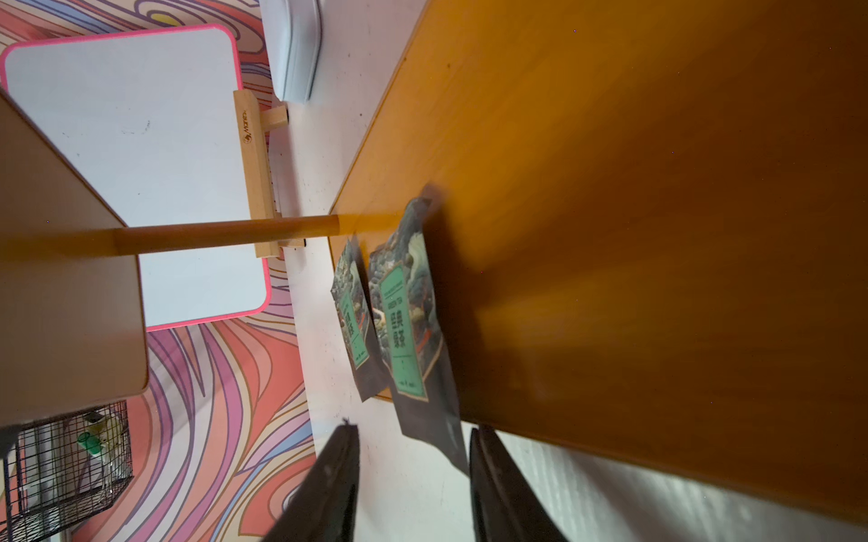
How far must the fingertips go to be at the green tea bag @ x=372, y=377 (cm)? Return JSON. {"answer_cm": 10.3}
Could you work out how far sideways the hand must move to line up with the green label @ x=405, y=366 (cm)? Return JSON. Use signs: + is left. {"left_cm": 0.6}
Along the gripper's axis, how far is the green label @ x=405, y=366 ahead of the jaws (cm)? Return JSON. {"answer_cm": 2.5}
